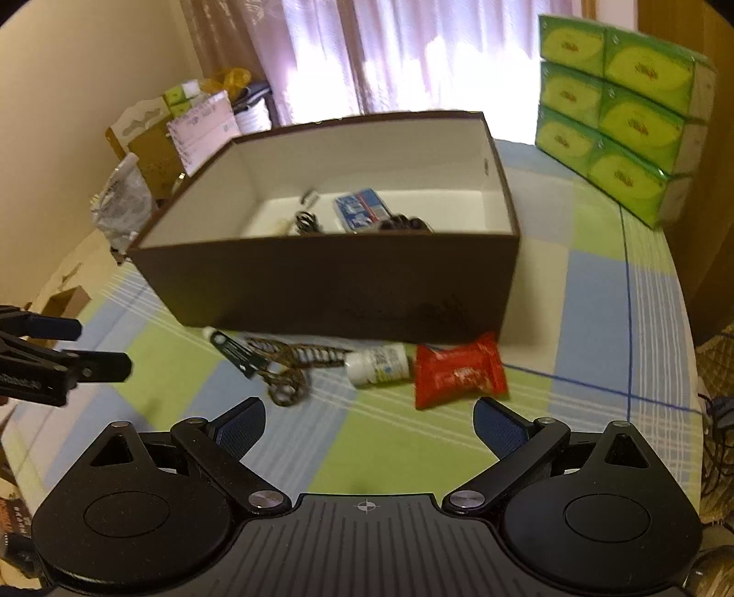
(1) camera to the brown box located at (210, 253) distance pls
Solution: 237 millimetres.
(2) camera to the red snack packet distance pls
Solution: 237 millimetres.
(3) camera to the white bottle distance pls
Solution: 250 millimetres.
